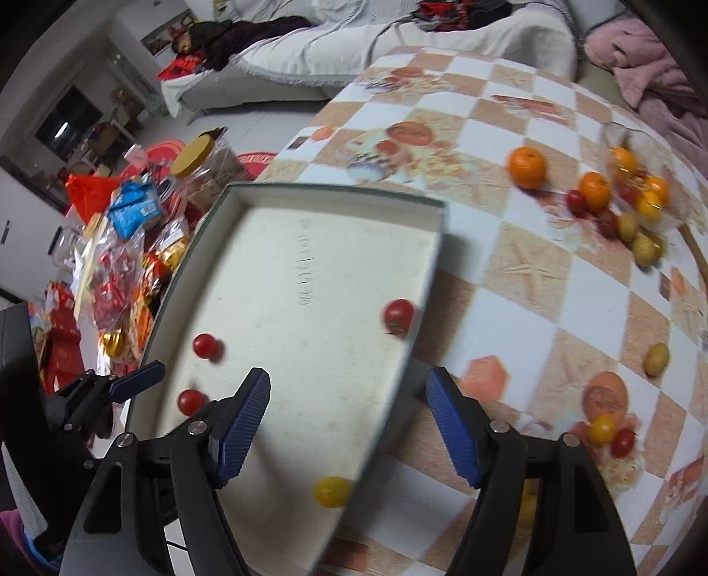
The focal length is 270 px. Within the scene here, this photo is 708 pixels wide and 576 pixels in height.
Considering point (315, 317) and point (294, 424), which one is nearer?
point (294, 424)

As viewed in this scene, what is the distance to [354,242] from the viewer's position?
0.688 ft

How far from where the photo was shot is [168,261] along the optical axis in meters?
0.460

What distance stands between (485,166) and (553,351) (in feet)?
0.557

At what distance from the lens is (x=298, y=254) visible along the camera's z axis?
220 millimetres

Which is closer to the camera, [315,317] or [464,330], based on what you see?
[464,330]

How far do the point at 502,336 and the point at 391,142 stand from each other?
0.213 metres

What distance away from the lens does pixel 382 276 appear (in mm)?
194

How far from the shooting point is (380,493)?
0.482 ft

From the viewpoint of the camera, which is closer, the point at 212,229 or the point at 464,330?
the point at 464,330

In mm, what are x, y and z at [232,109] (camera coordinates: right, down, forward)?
(-930, -1566, 1659)

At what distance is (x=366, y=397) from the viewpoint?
168mm

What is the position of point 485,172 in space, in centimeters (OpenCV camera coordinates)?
(12.5, -11.7, 20.2)

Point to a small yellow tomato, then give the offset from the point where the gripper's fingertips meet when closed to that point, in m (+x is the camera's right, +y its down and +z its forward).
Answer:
(331, 491), offset (-0.011, 0.077, 0.006)

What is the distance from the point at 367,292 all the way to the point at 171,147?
3.454 feet

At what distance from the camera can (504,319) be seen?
0.531ft

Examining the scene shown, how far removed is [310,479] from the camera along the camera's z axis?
15.7 cm
